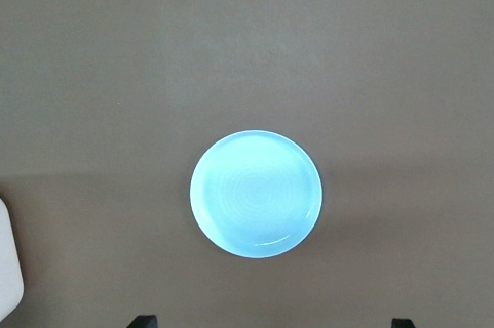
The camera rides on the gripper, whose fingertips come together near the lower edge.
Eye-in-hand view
- Figure out the distance from the fingertips to the blue plate at [255, 186]. Roughly is fine.
- 0.42 metres
